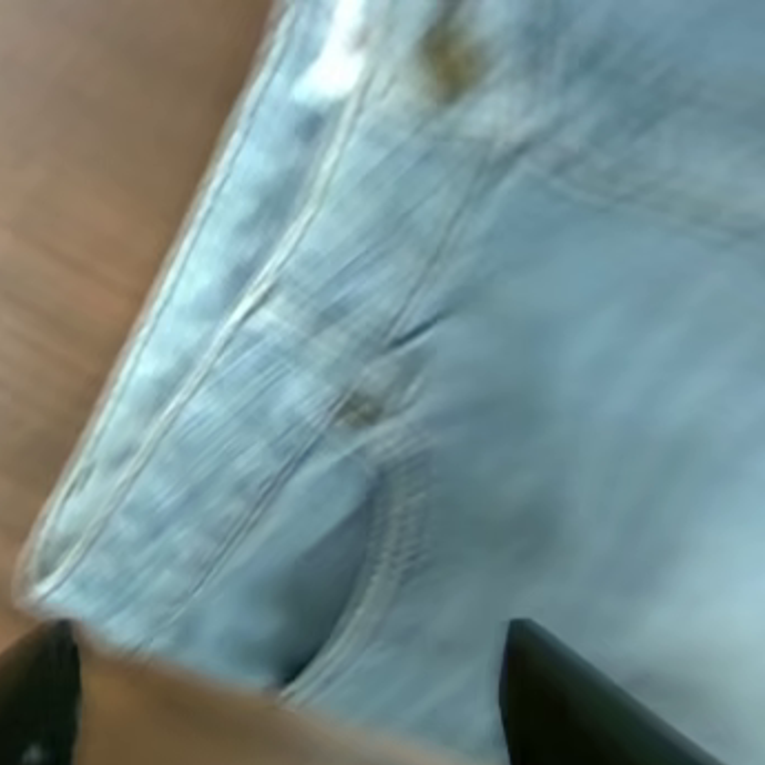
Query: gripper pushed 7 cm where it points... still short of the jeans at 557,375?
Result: yes
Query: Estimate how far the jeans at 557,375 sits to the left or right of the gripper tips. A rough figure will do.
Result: Just about 3 in right.
